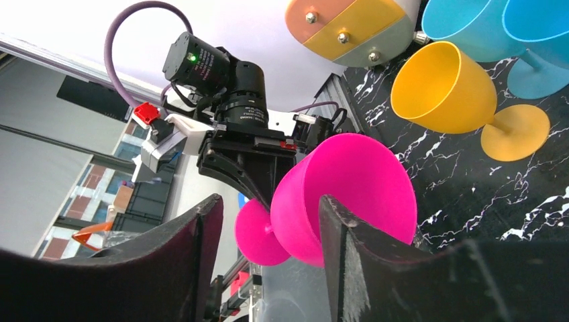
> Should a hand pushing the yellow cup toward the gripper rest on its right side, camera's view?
Yes.
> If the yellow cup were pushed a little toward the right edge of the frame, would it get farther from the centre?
Yes.
